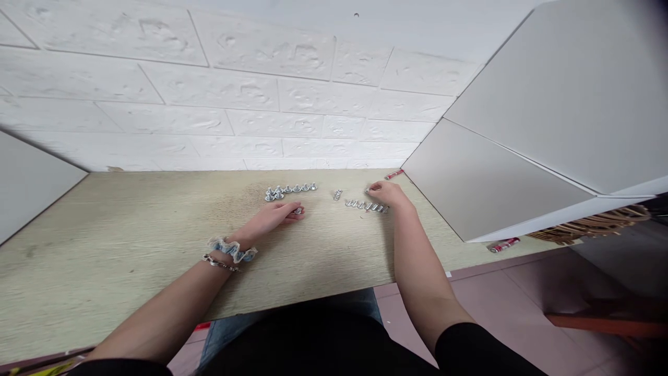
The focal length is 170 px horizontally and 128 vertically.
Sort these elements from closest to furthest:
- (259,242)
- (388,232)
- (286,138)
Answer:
(259,242)
(388,232)
(286,138)

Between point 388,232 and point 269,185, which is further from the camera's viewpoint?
point 269,185

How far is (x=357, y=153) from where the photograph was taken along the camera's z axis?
1.655 ft

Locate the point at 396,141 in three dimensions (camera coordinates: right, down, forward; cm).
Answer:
(20.4, -18.5, 49.5)

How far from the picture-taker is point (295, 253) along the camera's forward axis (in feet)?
1.03

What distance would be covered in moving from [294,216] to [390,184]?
0.25 metres

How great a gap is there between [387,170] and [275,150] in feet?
1.30

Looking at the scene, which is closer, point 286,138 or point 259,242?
point 259,242

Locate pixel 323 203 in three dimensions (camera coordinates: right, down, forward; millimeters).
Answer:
(-10, 49, 418)

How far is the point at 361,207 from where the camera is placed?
42.7 centimetres

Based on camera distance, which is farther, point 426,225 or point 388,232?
point 426,225

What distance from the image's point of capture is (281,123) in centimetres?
37.4

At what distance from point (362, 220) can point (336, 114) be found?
328 mm

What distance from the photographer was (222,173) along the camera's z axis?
0.47 m

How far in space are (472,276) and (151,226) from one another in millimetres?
1728

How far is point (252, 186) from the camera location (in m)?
0.44

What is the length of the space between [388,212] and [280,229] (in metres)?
0.27

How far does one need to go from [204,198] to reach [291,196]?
20.0 cm

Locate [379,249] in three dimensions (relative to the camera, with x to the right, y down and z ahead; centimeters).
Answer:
(10.8, 16.5, 34.3)

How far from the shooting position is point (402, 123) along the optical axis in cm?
43.6

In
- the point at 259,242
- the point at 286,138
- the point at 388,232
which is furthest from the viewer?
the point at 286,138

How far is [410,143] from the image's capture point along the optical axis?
1.677 feet

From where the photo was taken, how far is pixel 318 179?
0.49 m
